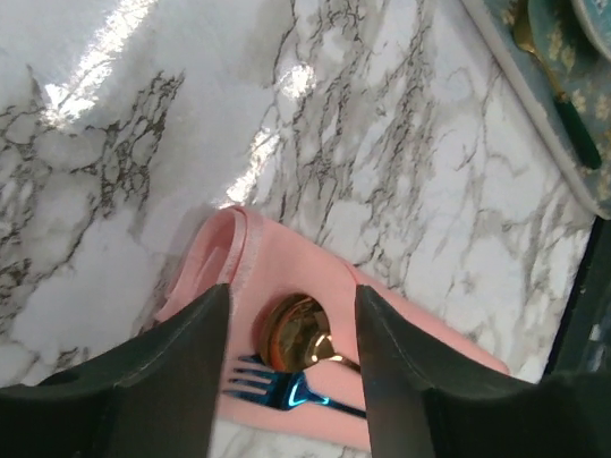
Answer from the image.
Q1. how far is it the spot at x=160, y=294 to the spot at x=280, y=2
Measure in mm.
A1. About 153 mm.

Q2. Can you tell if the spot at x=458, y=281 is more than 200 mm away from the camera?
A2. Yes.

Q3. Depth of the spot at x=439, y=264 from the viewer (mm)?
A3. About 298 mm.

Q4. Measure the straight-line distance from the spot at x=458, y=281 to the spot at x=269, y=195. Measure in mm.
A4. About 163 mm.

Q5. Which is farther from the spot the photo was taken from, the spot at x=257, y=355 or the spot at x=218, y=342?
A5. The spot at x=257, y=355.

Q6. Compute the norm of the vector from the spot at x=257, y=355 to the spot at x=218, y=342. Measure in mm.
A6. About 81 mm.

